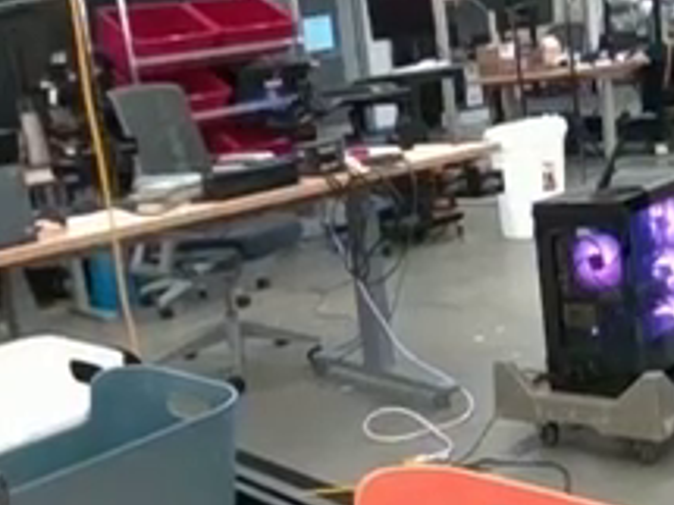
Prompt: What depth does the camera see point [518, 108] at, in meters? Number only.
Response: 5.10

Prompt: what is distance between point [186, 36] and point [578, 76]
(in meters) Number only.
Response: 2.03

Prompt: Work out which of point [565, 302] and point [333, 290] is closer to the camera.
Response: point [565, 302]

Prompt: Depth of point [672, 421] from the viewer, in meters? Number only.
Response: 2.31

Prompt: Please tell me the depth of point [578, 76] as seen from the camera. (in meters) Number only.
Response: 5.08

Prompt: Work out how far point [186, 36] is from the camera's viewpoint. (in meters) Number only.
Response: 4.07

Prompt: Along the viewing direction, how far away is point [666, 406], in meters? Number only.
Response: 2.31

